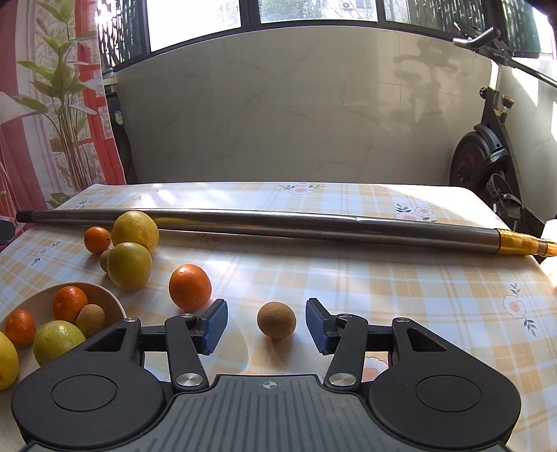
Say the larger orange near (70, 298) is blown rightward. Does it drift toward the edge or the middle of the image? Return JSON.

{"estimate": "the middle"}

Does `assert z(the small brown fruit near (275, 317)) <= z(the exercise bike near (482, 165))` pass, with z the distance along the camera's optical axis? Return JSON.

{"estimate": "yes"}

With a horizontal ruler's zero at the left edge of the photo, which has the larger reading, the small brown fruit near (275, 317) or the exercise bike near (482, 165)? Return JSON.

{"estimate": "the exercise bike"}

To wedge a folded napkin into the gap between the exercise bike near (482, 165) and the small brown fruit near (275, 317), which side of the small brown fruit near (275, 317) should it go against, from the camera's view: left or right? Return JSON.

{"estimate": "right"}

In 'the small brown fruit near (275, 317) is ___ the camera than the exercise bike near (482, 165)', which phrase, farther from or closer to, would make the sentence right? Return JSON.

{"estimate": "closer to"}

